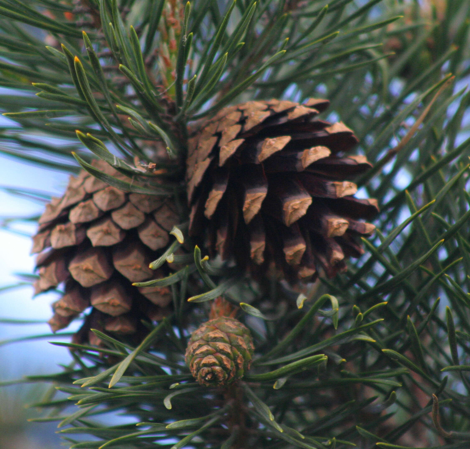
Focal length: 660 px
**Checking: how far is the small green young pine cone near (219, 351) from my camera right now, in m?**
0.159 m

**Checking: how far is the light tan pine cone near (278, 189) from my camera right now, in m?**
0.171 m

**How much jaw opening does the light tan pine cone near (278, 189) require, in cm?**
4.9 cm

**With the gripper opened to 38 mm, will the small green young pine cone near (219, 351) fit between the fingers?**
Yes

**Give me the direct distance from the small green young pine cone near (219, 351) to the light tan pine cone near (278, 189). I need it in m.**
0.044 m

